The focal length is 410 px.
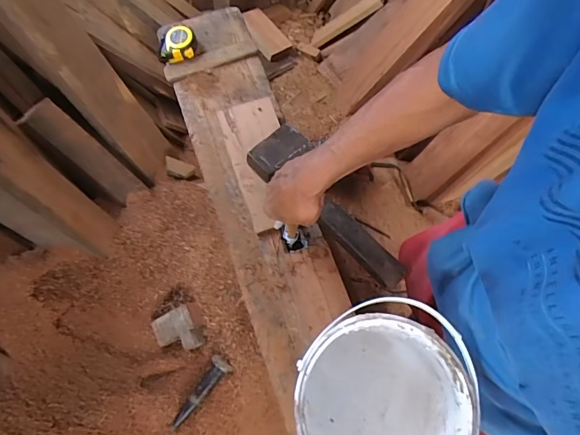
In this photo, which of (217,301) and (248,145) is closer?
(248,145)

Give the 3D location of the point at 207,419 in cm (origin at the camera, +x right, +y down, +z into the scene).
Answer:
(-16.6, 40.4, 83.0)

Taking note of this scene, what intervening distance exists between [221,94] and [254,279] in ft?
1.217

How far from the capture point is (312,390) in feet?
1.853

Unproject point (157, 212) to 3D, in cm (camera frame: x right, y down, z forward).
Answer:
(-32.3, -1.2, 101.1)

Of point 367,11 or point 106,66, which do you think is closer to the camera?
point 106,66

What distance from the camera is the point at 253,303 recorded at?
0.686 meters

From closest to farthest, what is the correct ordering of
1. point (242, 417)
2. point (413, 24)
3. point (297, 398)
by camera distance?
1. point (297, 398)
2. point (242, 417)
3. point (413, 24)

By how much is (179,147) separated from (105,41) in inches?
13.51

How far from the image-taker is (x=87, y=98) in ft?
3.188

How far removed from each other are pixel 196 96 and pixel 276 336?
477 millimetres

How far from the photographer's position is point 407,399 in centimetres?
55.1

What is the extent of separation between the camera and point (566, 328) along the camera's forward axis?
28.0 cm

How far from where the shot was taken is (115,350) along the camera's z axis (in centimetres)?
86.9

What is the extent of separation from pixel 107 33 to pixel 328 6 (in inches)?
33.18

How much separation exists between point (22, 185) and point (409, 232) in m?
1.029

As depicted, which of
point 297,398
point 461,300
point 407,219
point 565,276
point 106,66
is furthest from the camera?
point 407,219

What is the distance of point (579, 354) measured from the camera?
27.5cm

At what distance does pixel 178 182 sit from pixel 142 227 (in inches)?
8.35

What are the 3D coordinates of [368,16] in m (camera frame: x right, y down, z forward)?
(0.262, -0.672, 1.386)

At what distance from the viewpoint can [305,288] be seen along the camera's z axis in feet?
2.103

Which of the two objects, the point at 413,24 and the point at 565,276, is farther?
the point at 413,24

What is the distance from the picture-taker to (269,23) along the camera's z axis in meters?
1.423
